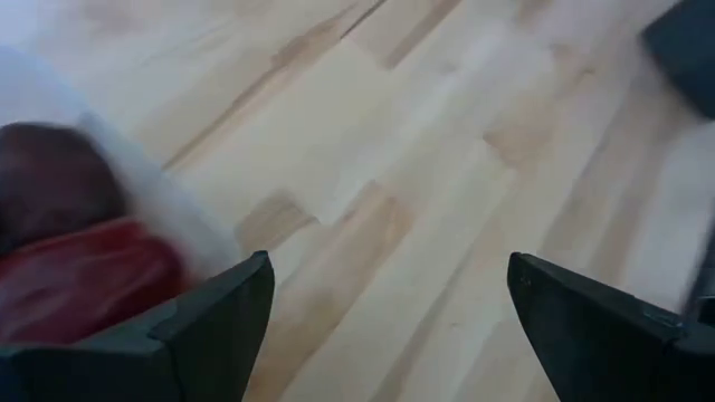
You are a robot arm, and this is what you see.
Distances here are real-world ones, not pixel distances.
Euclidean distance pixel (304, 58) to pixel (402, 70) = 8 cm
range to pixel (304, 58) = 26 cm
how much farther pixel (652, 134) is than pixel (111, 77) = 13 cm
